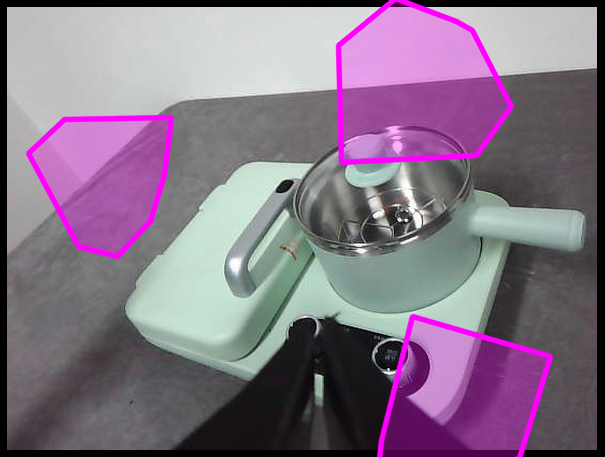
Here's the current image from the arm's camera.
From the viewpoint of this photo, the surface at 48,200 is 58 in away.
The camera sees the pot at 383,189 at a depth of 16 in.
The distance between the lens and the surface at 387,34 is 30 in.
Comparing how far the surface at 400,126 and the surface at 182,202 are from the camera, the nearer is the surface at 400,126.
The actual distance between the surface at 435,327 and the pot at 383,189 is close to 5 in.
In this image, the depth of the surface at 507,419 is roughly 15 in.
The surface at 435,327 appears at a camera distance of 16 in.
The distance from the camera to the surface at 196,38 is 37 in.
